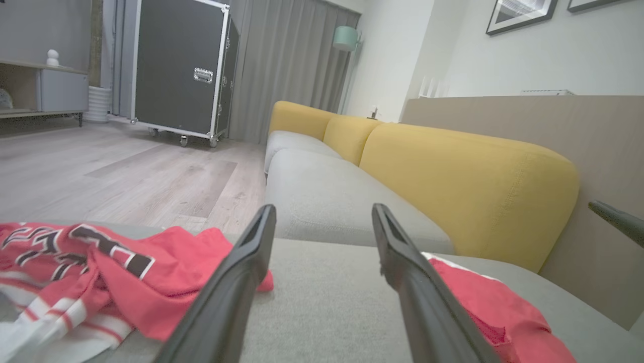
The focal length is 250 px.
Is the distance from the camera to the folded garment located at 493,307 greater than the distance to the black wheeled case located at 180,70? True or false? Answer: False
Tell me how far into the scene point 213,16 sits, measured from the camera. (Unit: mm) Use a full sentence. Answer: In camera coordinates, point 213,16 has a depth of 2068 mm.
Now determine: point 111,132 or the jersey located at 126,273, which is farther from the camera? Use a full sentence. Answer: Measured from the camera, the farther of point 111,132 and the jersey located at 126,273 is point 111,132.
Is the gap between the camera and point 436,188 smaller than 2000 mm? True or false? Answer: True
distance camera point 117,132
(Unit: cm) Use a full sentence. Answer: The z-distance from the camera to point 117,132 is 228.4 cm.
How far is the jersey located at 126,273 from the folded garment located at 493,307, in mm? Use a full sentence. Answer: Between the jersey located at 126,273 and the folded garment located at 493,307, the distance is 384 mm.
